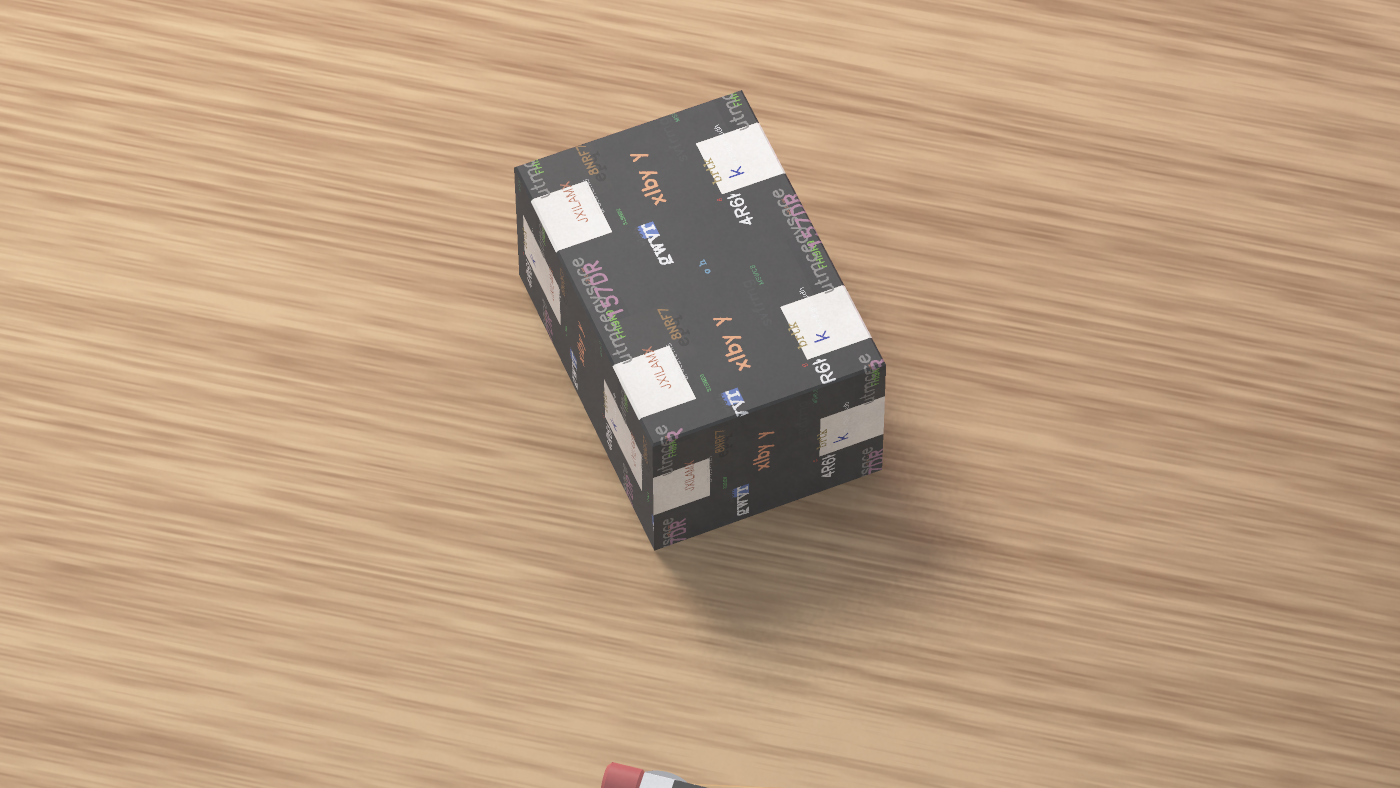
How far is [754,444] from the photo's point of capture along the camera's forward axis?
1.942 meters

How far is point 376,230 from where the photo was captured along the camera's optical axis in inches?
80.31

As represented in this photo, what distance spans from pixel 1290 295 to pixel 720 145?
0.650 ft

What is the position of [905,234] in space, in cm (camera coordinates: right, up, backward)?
(6.8, 5.3, -203.8)

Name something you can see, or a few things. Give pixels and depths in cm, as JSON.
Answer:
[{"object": "box", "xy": [700, 319], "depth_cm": 194.4}]

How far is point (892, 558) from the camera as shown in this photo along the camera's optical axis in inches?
77.49

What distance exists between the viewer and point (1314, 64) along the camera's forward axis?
2076 millimetres

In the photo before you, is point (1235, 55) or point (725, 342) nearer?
point (725, 342)

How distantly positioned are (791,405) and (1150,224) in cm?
17.3

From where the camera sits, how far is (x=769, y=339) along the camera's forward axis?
76.37 inches

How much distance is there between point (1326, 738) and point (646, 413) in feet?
0.775

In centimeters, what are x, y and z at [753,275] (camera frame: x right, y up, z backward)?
(1.7, 3.8, -195.3)

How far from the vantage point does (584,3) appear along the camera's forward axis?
82.34 inches

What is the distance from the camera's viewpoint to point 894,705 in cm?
193.8

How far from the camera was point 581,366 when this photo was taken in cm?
198.2

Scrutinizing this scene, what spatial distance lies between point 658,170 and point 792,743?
0.629 feet
